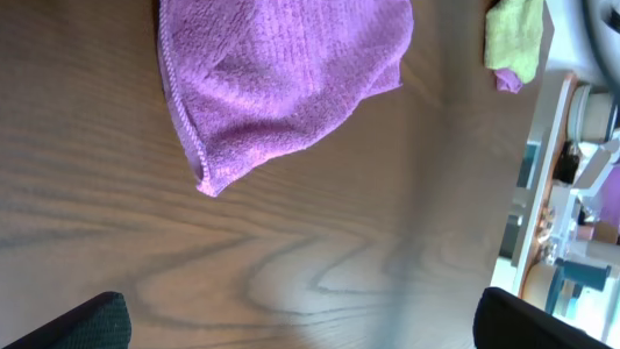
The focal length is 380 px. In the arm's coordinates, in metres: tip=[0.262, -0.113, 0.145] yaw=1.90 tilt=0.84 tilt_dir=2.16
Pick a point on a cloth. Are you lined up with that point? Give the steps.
Cloth: pixel (285, 35)
Spot straight below the gripper: (73, 183)
Error right in the image ~ 0.152 m
Error up in the image ~ 0.084 m
Image right, in the arm's axes = (cos(yaw), sin(yaw)) = (cos(1.90), sin(1.90)) = (-0.323, 0.946)
Image up, in the arm's axes = (-sin(yaw), cos(yaw)) = (-0.946, -0.323)
Move = error right * image right + error up * image up = 0.152 * (-0.323, 0.946) + 0.084 * (-0.946, -0.323) = (-0.129, 0.117) m
New position = tip + move = (0.262, -0.113) + (-0.129, 0.117) = (0.133, 0.004) m
Distance to move = sqrt((-0.129)**2 + 0.117**2) = 0.174 m
Lined up (within 0.02 m)? 0.174 >= 0.02, so no
